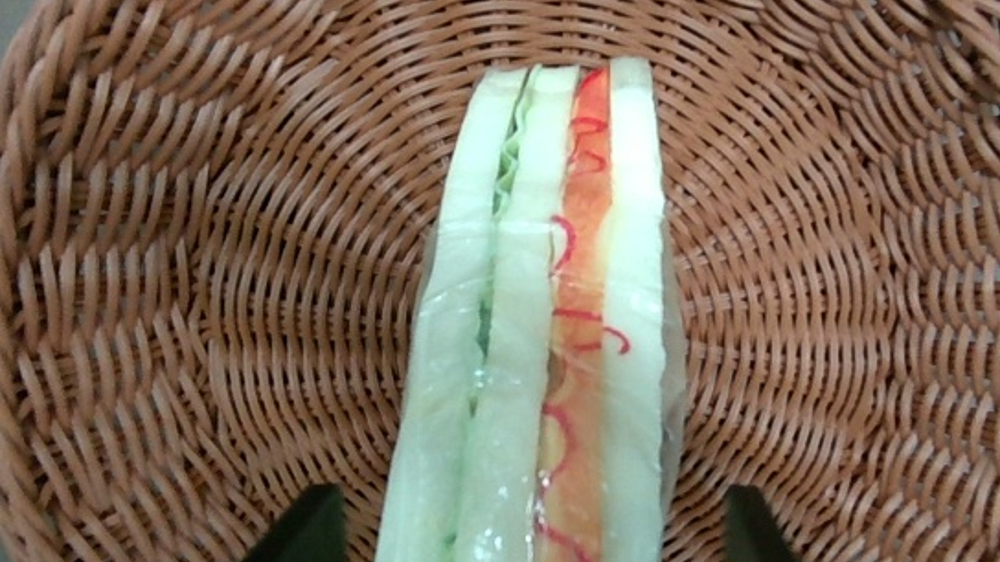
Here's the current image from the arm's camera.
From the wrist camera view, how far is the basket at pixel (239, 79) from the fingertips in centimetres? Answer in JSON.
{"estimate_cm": 14.5}

